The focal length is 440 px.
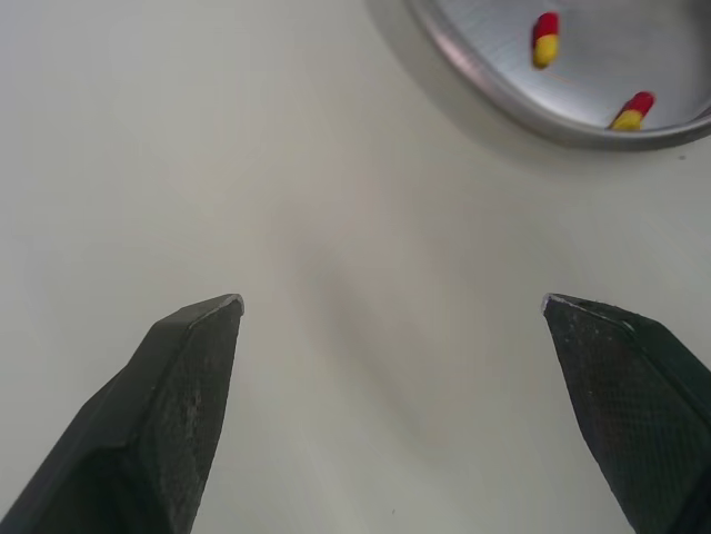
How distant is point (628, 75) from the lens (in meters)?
0.168

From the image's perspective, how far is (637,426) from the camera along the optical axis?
69 millimetres

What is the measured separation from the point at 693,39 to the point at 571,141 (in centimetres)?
6.6

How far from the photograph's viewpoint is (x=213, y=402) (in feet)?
0.262

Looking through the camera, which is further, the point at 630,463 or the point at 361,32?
the point at 361,32

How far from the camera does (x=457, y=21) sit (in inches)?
6.85

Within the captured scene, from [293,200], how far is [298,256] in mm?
22

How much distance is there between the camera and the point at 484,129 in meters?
0.170

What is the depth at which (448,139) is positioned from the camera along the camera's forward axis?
170 millimetres

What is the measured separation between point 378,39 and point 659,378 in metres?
0.159

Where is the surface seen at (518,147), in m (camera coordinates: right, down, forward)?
(0.060, -0.046, 0.169)

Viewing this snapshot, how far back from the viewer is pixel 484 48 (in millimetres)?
173

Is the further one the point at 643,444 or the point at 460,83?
the point at 460,83

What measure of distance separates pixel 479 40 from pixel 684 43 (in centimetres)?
7.6

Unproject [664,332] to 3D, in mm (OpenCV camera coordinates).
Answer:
(50, 11, 72)

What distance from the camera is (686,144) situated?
0.150m

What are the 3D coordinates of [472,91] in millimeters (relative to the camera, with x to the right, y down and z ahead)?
(43, -68, 172)

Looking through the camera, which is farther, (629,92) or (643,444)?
(629,92)

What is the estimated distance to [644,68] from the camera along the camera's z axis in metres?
0.167

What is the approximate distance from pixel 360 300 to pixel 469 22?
0.119 meters

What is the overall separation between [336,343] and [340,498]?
5.5 centimetres
